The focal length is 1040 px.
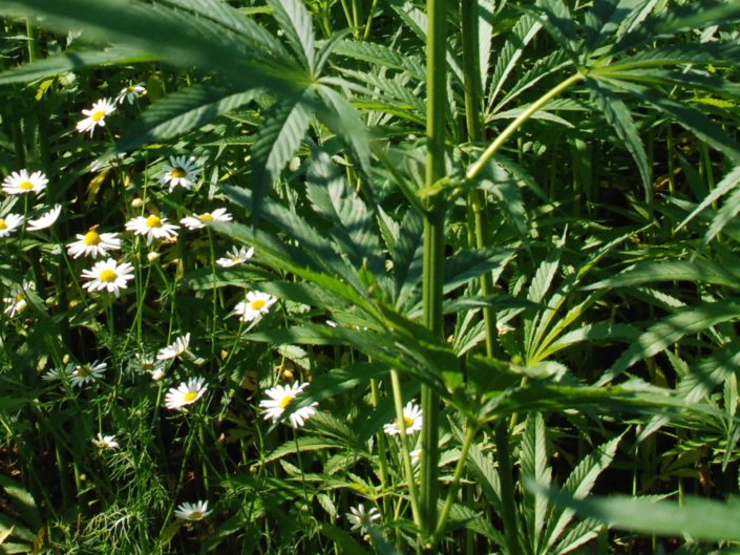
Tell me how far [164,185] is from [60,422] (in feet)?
2.02

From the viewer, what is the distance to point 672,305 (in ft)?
6.91

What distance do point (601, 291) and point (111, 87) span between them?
1499mm

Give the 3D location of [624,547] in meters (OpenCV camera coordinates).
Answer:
(0.59, 0.62, 2.42)

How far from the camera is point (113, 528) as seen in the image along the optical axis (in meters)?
2.11

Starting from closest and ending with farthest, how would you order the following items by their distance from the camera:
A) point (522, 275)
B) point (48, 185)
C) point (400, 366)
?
point (400, 366)
point (522, 275)
point (48, 185)

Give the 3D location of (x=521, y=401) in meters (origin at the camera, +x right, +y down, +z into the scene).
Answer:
(0.16, 0.13, 1.09)

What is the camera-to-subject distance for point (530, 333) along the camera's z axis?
1.74m

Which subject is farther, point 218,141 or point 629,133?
point 218,141

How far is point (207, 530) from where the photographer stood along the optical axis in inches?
104

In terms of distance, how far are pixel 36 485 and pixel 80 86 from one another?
1116mm

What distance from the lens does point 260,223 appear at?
2444 mm

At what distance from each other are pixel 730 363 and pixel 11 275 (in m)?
1.66

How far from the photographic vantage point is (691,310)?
171 cm

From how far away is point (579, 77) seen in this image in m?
1.22

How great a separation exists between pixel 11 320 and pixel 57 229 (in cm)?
59

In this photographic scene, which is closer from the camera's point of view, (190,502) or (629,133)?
(629,133)

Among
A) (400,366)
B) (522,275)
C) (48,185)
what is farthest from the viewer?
(48,185)

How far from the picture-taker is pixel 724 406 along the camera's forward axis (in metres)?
2.03

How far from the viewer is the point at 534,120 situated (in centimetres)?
226

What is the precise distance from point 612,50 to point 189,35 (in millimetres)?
940

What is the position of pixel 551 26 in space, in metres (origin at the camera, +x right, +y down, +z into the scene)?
(0.22, -0.31, 1.28)

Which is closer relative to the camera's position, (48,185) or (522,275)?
(522,275)
